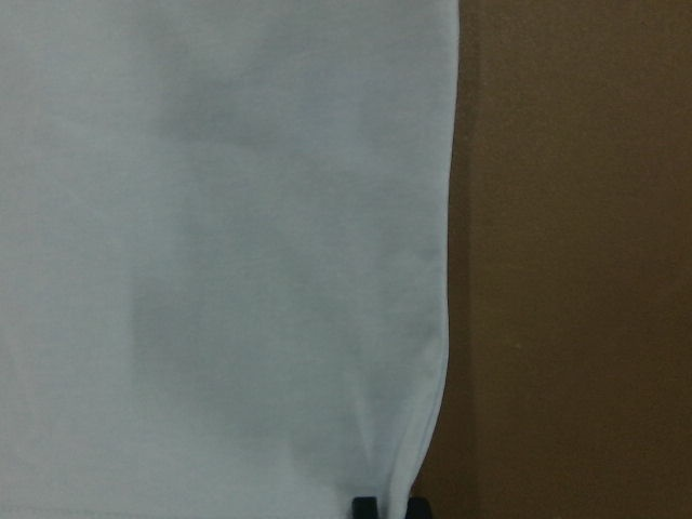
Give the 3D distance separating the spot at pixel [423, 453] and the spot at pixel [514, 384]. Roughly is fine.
4 centimeters
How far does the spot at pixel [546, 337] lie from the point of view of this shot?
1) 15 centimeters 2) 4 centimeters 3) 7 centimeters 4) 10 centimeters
1)
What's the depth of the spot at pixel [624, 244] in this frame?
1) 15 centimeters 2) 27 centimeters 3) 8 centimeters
1)
